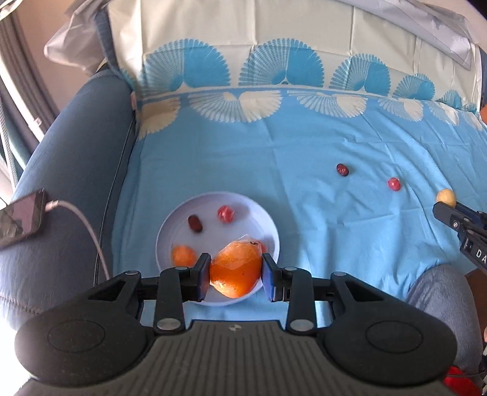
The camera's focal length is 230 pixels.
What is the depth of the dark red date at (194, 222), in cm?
39.1
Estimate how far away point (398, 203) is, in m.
0.40
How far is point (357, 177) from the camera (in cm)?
44.9
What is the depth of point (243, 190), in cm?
44.5
